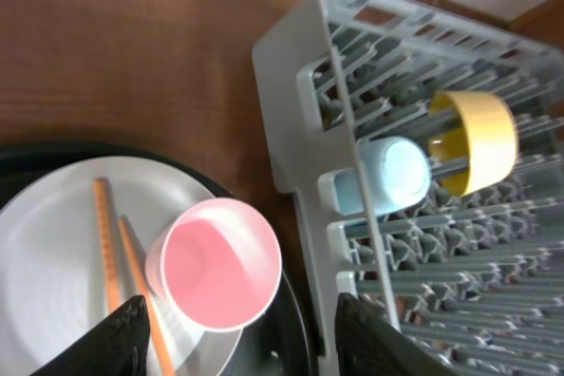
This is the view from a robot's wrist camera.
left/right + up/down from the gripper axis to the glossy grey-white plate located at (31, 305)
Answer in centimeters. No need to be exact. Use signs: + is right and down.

-14, 9

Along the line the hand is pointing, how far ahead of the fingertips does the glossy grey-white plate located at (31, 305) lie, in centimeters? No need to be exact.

10

